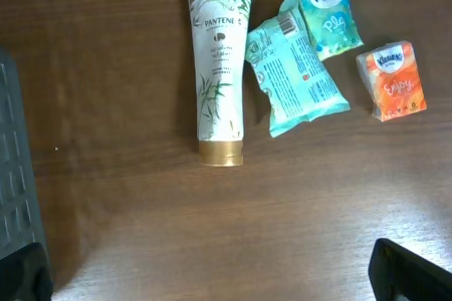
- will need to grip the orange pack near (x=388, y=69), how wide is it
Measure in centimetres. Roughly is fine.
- 5 cm
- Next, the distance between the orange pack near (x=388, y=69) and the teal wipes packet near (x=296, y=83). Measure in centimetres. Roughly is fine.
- 10 cm
